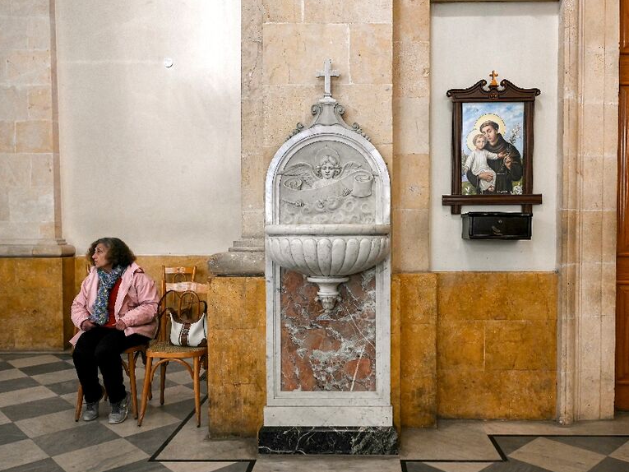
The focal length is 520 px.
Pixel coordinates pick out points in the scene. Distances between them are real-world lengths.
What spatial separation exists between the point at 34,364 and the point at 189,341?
86.4 inches

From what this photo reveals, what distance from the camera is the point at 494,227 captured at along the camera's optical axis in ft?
9.58

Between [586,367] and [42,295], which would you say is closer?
[586,367]

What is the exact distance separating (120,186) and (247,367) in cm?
317

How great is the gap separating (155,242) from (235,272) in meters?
2.72

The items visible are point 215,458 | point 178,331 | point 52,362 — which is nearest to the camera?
point 215,458

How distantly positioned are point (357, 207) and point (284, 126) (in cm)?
57

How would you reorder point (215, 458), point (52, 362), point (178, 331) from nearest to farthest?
point (215, 458), point (178, 331), point (52, 362)

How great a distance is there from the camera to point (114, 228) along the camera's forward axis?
5.29m

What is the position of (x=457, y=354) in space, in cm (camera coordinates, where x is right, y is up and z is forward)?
(85, -70, 305)

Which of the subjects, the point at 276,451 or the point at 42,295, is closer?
the point at 276,451

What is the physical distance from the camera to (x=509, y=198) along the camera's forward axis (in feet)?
9.87

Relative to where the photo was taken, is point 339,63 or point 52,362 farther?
point 52,362

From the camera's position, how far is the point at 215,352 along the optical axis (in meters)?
2.83

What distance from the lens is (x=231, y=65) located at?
517cm

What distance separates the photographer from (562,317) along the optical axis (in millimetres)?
2978

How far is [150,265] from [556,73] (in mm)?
3941

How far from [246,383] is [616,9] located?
118 inches

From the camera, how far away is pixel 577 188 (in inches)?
116

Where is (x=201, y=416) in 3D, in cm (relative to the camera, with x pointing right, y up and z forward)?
(-70, -112, 323)

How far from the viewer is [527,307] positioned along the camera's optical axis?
3.03 m

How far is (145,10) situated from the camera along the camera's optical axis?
5.17 m

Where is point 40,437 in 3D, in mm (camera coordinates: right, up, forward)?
(-1533, -1131, 2921)
